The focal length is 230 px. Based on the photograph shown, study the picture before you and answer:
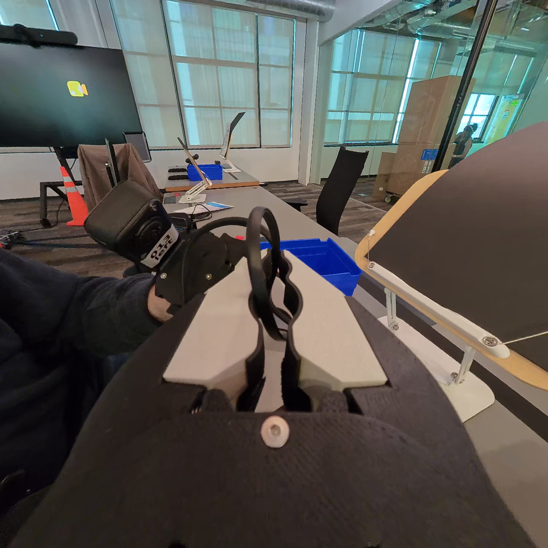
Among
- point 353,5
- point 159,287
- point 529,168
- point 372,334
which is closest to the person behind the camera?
point 372,334

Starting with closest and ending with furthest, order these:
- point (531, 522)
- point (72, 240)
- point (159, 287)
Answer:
point (159, 287) → point (531, 522) → point (72, 240)

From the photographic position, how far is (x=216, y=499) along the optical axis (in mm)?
41

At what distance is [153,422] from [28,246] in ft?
12.172

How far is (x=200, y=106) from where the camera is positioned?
14.313 ft

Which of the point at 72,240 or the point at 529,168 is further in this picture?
the point at 72,240

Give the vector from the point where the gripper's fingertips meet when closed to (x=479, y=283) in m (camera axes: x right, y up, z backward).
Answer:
(0.271, -0.027, -0.151)

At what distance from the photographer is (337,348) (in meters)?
0.073

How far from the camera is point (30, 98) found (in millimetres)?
2583

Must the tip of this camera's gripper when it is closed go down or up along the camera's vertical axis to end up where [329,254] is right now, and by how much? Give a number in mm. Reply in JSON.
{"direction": "up", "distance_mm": 45}

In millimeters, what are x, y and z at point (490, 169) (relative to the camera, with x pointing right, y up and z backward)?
(356, 171, -378)

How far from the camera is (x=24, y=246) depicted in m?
2.570

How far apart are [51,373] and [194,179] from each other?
197.0 cm

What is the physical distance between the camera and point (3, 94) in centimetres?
250.4

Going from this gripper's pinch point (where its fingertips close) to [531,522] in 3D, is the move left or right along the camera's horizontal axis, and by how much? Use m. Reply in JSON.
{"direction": "right", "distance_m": 0.292}

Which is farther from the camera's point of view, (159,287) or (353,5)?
(353,5)

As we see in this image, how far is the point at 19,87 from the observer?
2517 mm

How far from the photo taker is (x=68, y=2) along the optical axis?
10.132ft

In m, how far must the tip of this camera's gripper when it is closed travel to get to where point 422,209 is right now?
0.380

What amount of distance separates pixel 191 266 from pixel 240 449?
17.9 centimetres

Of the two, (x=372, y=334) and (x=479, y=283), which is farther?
(x=479, y=283)

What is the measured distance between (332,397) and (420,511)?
24 mm

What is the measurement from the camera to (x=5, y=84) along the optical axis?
2.473m

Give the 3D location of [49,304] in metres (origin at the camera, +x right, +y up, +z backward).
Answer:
(-0.318, -0.043, -0.325)

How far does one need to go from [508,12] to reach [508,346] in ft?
18.845

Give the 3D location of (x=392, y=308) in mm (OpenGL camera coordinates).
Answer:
(237, -68, -459)

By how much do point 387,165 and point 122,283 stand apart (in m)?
4.581
